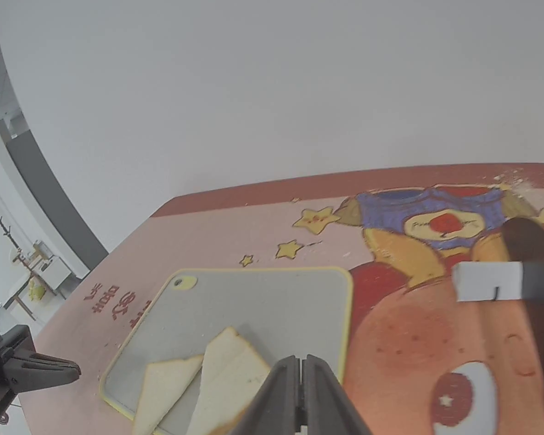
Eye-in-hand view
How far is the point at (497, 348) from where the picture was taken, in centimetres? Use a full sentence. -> The point at (497, 348) appears at a camera distance of 11.0 centimetres.
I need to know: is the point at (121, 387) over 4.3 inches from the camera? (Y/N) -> Y
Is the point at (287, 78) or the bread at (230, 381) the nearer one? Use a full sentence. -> Of the point at (287, 78) and the bread at (230, 381), the shallower in depth is the bread at (230, 381).
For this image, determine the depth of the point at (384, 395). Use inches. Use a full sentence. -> The point at (384, 395) sits 4.9 inches from the camera.
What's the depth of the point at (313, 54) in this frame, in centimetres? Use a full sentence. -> The point at (313, 54) sits 36.0 centimetres from the camera.
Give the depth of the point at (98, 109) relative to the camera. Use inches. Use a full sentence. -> From the lens, the point at (98, 109) is about 26.3 inches away.
